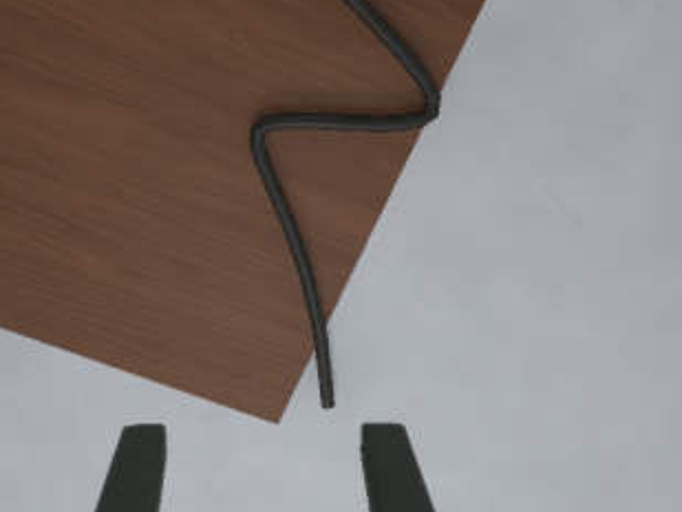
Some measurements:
nearer of the surface at 654,429 and the surface at 76,18 = surface at 76,18
distance from camera to the surface at 296,84 (centimeters) = 41.6
the surface at 32,131 depth from viewpoint (centimeters) = 41.3
